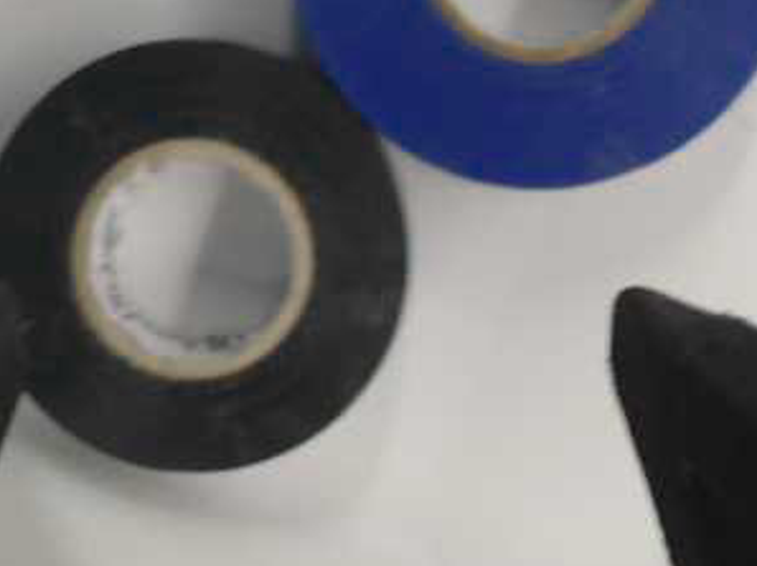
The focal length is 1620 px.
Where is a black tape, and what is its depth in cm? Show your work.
Position in the image: (135, 97)
Edge pixels: (117, 55), (278, 450)
Span in pixels = √((278 - 117)² + (450 - 55)²) = 427 px
Physical span ≈ 6.4 cm
Distance from the camera = focal length · physical span / span in pixels = 1620 · 6.4 / 427 = 24.3 cm
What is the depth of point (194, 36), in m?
0.259
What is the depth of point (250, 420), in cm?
24.1
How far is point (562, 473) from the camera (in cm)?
26.5
